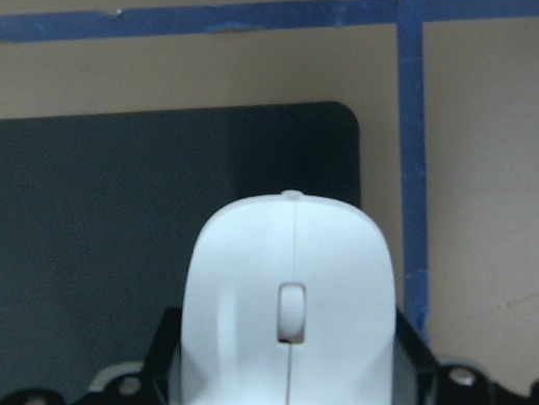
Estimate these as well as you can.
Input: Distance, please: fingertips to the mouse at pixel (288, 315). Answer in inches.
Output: 1.1
